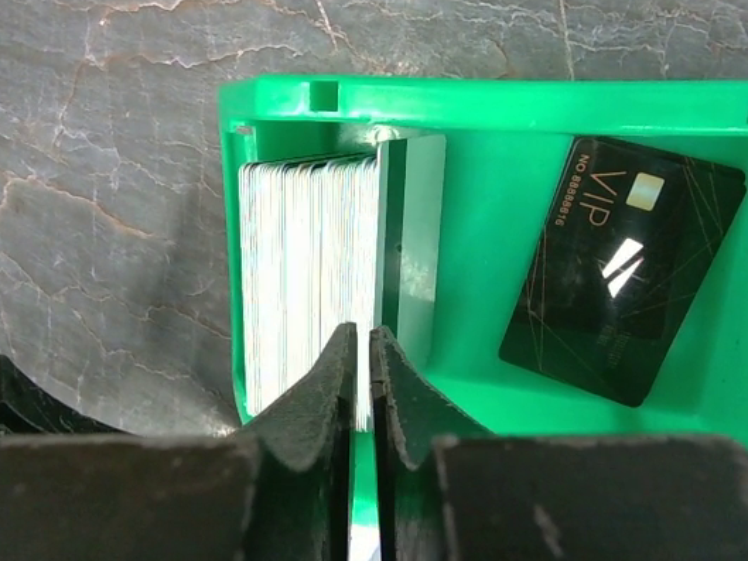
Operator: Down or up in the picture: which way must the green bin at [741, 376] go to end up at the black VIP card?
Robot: Up
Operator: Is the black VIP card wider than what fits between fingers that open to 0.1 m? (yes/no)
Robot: No
